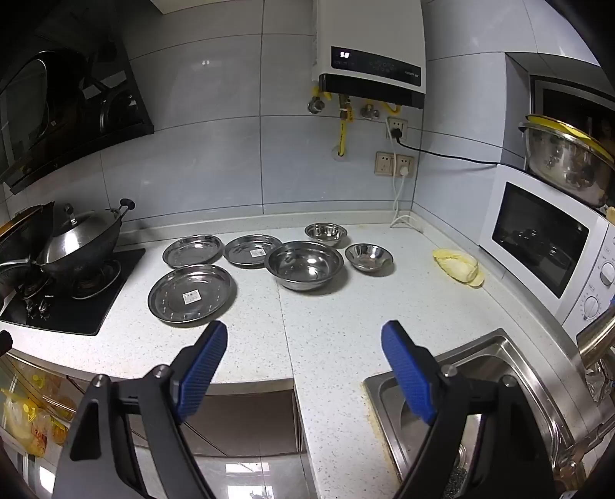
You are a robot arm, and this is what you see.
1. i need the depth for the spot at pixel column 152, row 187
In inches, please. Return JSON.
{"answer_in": 25.0}
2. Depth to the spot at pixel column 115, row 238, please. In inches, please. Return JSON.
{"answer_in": 19.0}
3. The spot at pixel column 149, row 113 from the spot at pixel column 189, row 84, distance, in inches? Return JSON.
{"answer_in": 6.0}
